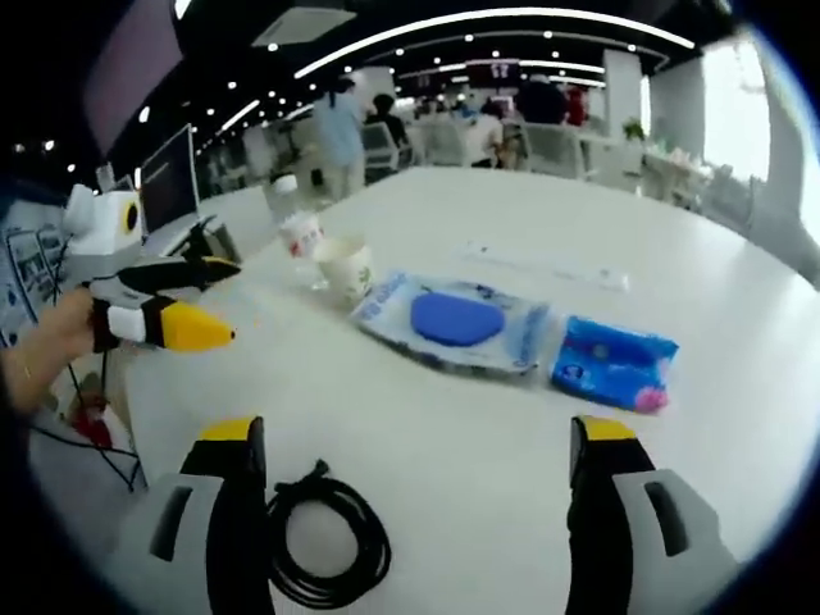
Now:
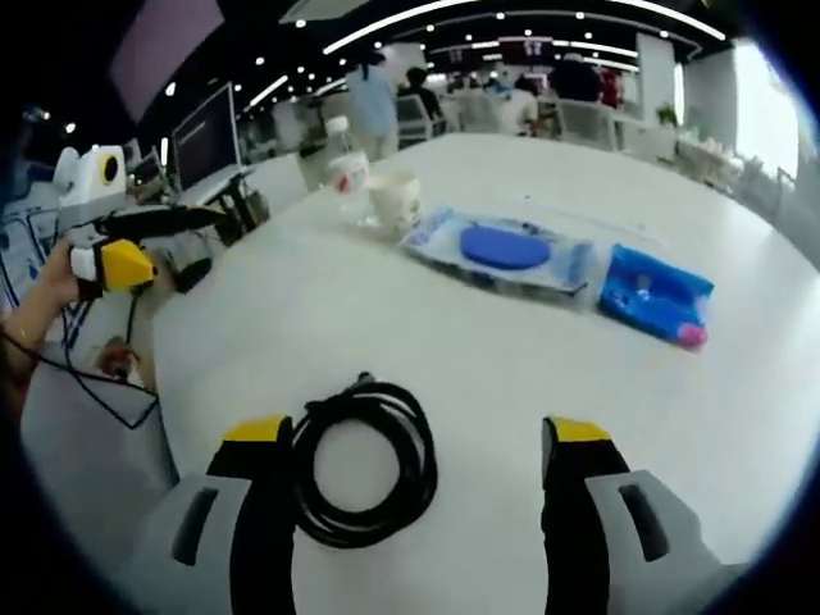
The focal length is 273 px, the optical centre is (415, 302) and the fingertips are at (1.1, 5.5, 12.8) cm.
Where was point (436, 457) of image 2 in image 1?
[390, 543]
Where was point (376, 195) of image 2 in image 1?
[324, 266]
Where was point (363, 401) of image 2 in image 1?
[320, 488]
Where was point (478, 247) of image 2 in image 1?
[428, 322]
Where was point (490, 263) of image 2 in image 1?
[440, 340]
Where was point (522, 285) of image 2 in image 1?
[471, 366]
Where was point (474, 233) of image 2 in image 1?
[426, 303]
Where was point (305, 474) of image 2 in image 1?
[279, 546]
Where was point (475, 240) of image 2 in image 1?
[426, 312]
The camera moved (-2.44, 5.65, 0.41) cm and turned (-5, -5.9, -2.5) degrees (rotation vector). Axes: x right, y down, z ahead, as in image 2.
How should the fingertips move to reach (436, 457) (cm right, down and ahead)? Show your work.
In image 1: (390, 543)
Lens distortion: too large to triangulate
Depth ~ 15.4 cm
Right of the camera ~ 1.3 cm
Down from the camera ~ 9.9 cm
From the fingertips = (right, down, depth) - fingertips = (1.3, 9.9, 15.4) - (1.1, 5.5, 12.8) = (0.2, 4.4, 2.6) cm
Between the fingers? no
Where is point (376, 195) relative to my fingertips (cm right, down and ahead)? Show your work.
In image 1: (324, 266)
Lens distortion: too large to triangulate
Depth ~ 30.9 cm
Right of the camera ~ -4.8 cm
Down from the camera ~ -13.0 cm
From the fingertips = (right, down, depth) - fingertips = (-4.8, -13.0, 30.9) - (1.1, 5.5, 12.8) = (-5.9, -18.5, 18.1) cm
Between the fingers? no
